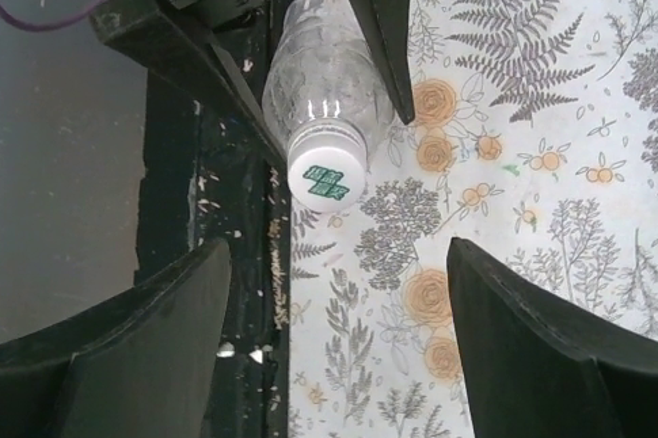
fingertip-to-bottle distance: 87 mm
the white cap sideways correction: left: 5 mm
forward gap from the gripper tips along the gripper's axis to the white cap: 50 mm
